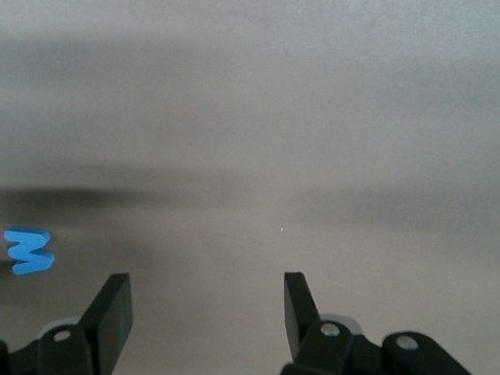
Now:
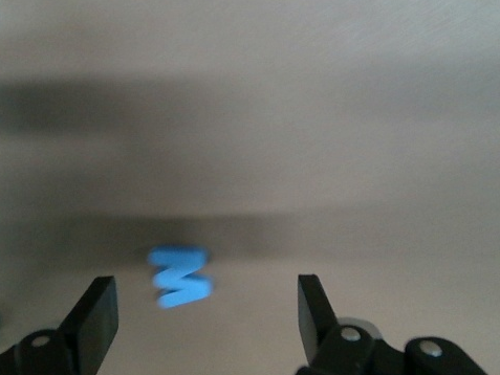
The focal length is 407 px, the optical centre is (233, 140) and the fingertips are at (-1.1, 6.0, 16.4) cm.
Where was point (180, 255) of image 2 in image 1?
[28, 234]
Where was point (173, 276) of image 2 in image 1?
[22, 250]
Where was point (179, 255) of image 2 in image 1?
[26, 234]
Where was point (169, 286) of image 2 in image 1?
[20, 258]
